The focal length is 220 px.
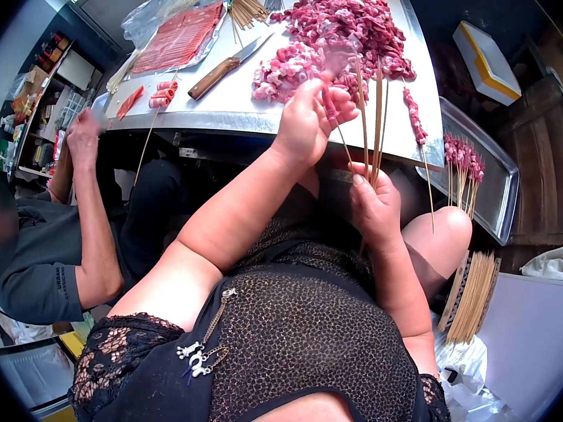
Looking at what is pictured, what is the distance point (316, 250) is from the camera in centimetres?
39.6

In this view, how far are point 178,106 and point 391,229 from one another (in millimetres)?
451

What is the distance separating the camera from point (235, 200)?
263 mm

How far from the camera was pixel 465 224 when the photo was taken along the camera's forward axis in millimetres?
298

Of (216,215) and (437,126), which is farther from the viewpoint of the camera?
(437,126)

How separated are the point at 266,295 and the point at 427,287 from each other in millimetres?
304

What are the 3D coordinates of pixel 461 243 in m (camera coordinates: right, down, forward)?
(0.335, 0.064, 0.297)

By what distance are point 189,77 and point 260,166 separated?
1.067ft

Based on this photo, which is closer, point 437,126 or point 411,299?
point 411,299

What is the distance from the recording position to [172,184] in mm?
420

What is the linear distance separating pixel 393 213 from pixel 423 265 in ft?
0.500

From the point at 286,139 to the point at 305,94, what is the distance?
0.061 meters

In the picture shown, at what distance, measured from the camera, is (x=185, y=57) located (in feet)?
1.260

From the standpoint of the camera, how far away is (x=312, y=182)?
536 mm

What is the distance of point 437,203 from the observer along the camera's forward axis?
2.597 ft

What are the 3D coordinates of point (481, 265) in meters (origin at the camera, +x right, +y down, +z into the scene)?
(0.683, 0.197, 0.483)

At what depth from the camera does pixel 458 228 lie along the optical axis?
0.981ft

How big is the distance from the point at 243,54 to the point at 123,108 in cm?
34.3

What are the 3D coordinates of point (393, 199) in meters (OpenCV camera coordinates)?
(0.157, -0.015, 0.276)

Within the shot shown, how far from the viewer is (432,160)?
29.4cm
